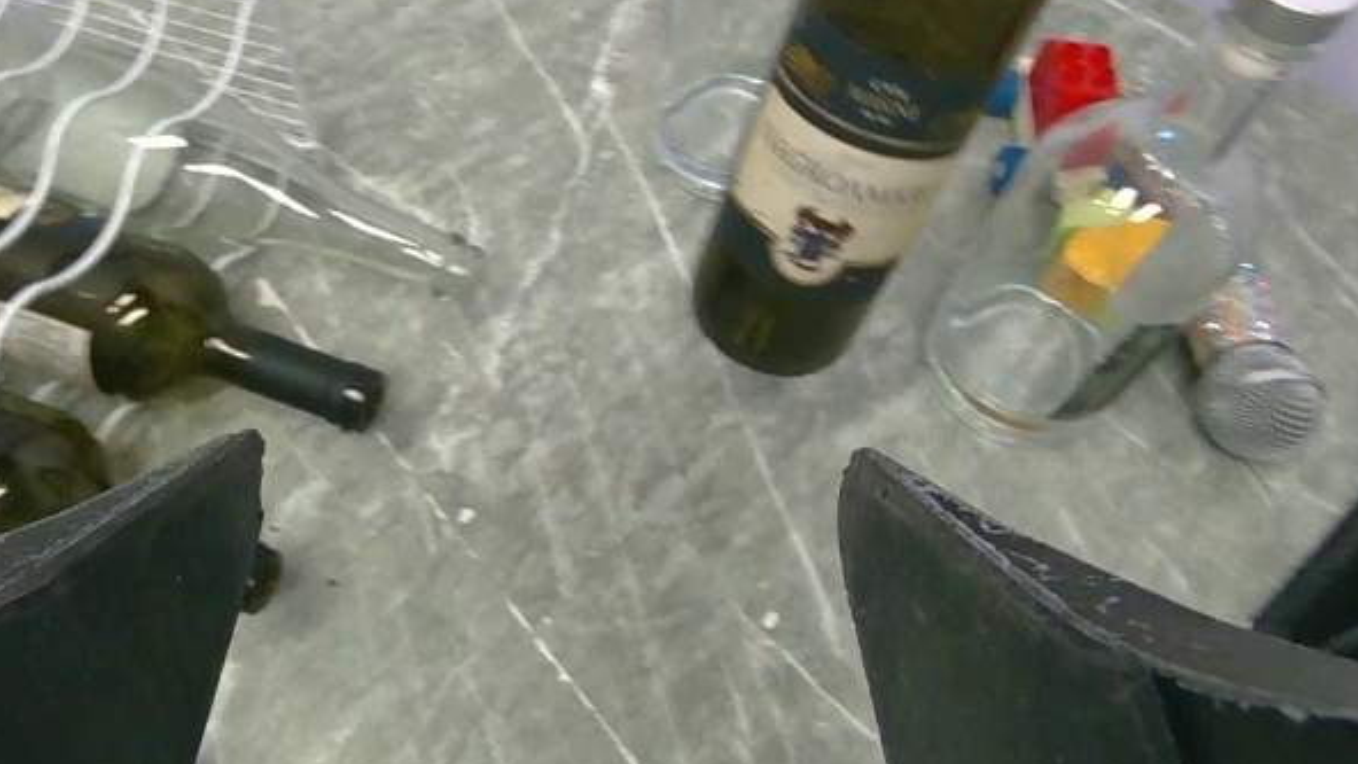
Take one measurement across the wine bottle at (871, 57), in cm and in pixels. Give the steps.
True span ≈ 6.6 cm
Endpoints: (795, 19), (978, 110)
Span in the image = √((978 - 795)² + (110 - 19)²) = 204 px
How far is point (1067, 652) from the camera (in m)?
0.082
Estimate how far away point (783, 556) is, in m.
0.447
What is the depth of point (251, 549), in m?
0.147
